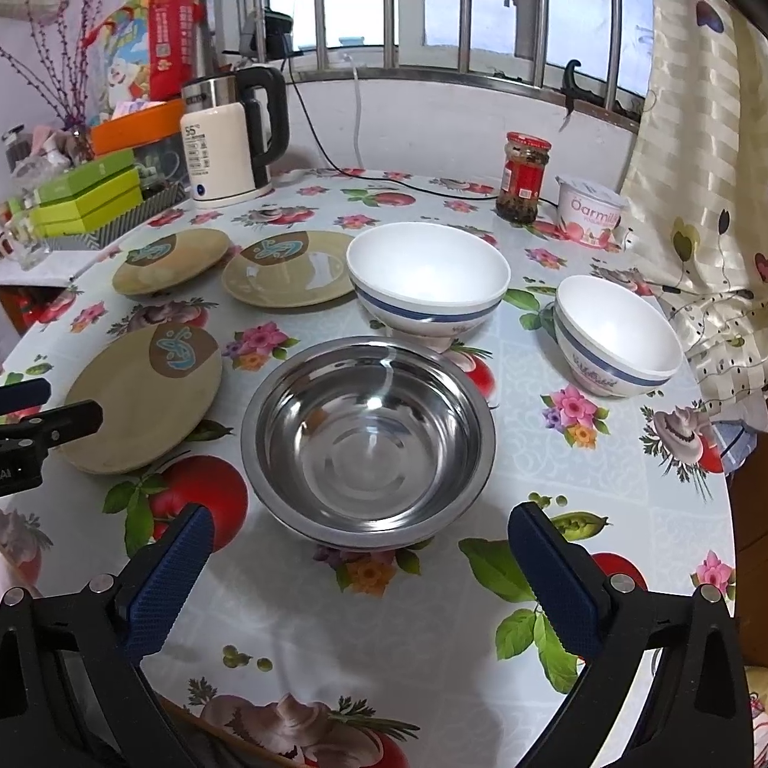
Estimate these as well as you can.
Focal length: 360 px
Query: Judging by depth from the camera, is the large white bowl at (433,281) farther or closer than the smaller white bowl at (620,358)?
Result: farther
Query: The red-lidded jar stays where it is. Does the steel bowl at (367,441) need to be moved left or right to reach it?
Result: right
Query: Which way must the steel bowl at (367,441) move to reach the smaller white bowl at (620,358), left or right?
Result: right
